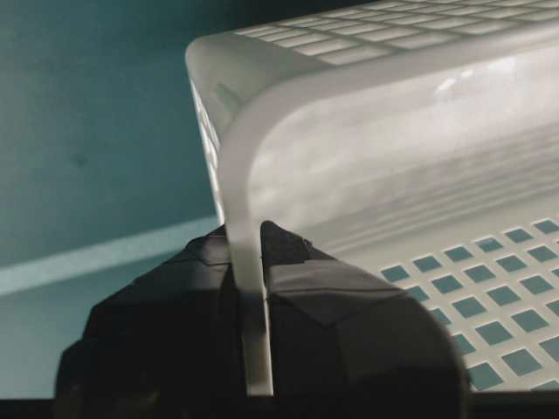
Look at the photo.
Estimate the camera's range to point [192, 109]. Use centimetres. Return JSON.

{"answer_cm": 23.1}

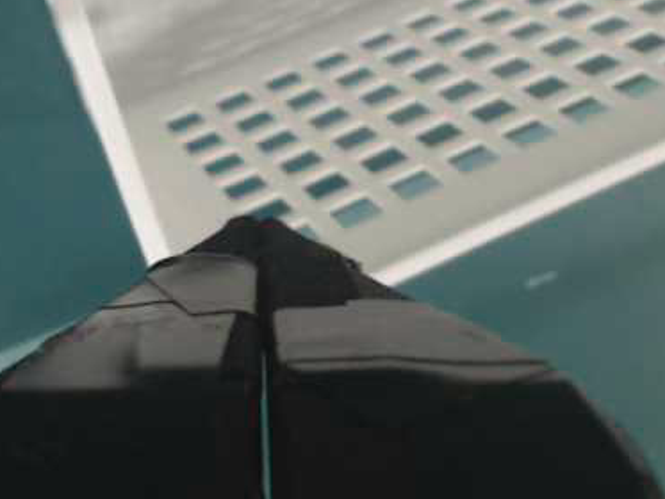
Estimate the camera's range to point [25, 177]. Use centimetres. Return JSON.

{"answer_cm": 33.0}

